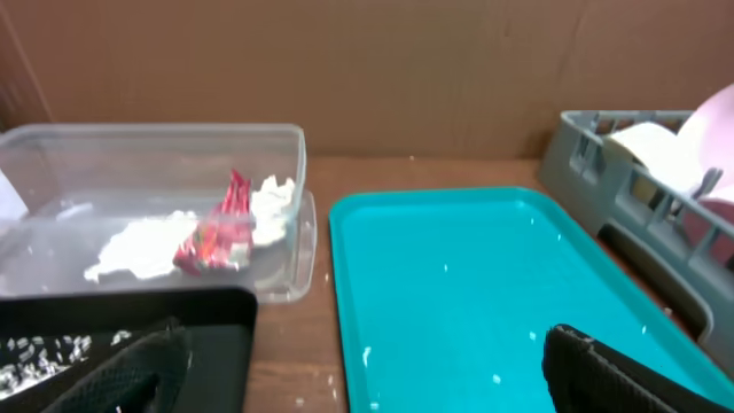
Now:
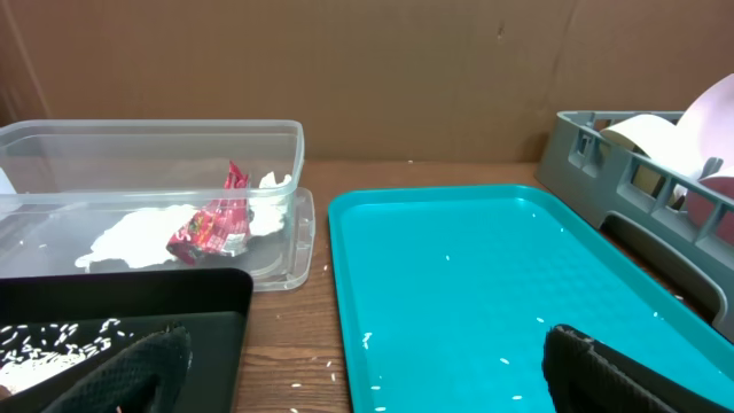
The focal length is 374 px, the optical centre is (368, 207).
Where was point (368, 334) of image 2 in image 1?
[368, 349]
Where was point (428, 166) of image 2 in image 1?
[429, 164]
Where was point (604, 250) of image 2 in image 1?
[600, 261]
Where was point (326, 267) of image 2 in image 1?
[327, 277]
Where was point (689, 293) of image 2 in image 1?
[679, 307]
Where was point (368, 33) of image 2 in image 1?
[372, 30]
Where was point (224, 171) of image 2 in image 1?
[225, 176]
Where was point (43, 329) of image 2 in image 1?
[57, 342]
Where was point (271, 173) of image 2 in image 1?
[272, 176]
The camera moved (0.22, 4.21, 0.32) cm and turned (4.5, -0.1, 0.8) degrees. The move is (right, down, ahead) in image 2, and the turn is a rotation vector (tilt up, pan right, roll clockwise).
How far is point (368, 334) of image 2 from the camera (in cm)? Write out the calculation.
Same point in image 1: (368, 349)
Lens distortion: small
Corrected for the turn = (368, 349) rotated by (-4.5, 0.1, -0.8) degrees = (371, 384)
Shift in y = 384 - 334 = 50 px
Pixels from centre = 384 - 207 = 177 px
Depth = (focal length · move down - pixels from centre · move ahead) / shift = (374 · 4.21 - 177 · 0.32) / 50 = (1574.54 - 56.64) / 50 = 1517.9 / 50 = 30.4 cm
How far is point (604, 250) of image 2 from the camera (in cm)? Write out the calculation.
Same point in image 1: (600, 261)
Lens distortion: small
Corrected for the turn = (600, 261) rotated by (-4.5, 0.1, -0.8) degrees = (605, 288)
Shift in y = 288 - 250 = 38 px
Pixels from centre = 288 - 207 = 81 px
Depth = (focal length · move down - pixels from centre · move ahead) / shift = (374 · 4.21 - 81 · 0.32) / 38 = (1574.54 - 25.92) / 38 = 1548.62 / 38 = 40.8 cm
